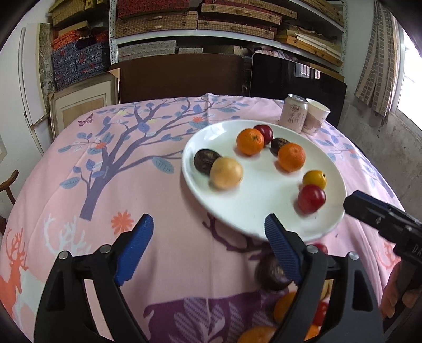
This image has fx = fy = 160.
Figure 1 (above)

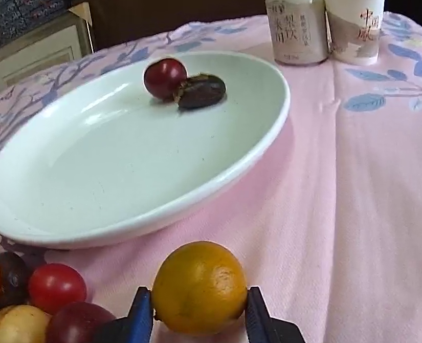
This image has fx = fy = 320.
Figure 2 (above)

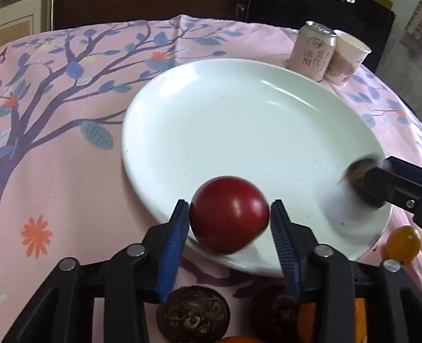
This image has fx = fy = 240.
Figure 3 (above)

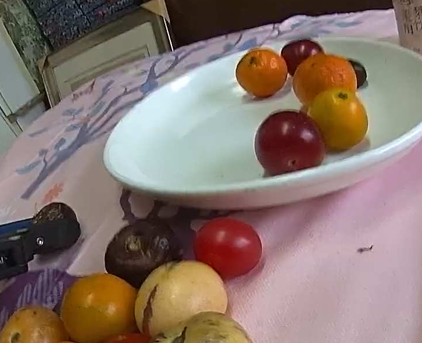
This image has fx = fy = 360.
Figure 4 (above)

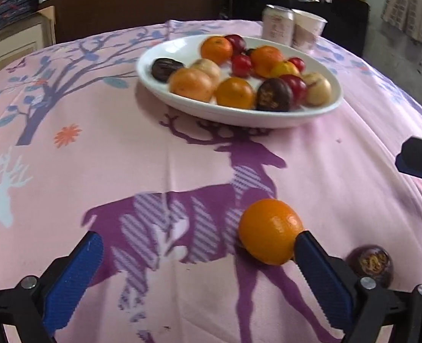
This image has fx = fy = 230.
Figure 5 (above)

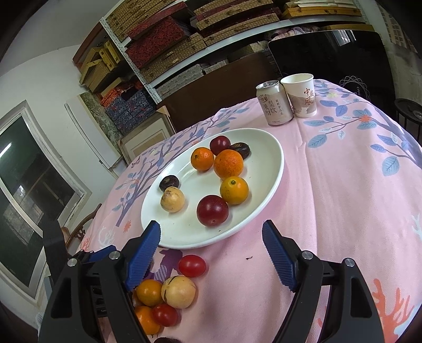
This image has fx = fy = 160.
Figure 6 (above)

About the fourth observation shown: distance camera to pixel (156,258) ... 18 centimetres.
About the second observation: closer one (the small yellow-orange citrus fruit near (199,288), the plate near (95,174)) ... The small yellow-orange citrus fruit.
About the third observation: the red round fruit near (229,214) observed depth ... 10 centimetres.
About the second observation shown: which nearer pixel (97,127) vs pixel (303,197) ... Pixel (303,197).
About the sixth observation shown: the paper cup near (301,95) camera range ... 25 centimetres.
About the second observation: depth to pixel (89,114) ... 31 centimetres.
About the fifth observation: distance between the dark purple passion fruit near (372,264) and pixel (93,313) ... 17 centimetres.
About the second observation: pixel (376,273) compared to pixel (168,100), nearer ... Pixel (376,273).
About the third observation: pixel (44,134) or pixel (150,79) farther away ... Pixel (150,79).
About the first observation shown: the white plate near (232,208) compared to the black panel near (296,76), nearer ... The white plate.
